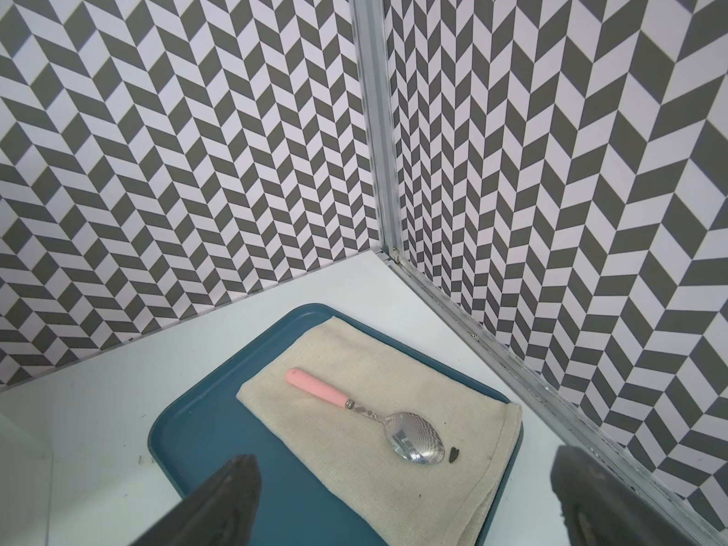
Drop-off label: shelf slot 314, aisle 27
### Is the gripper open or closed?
Open

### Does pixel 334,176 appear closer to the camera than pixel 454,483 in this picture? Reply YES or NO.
NO

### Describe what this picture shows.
A spoon with a pink handle lies on a beige cloth in a blue tray, with patterned walls behind it and two blurry gripper fingers at the bottom edge.

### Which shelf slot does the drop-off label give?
Slot 314

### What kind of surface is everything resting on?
A plain white surface

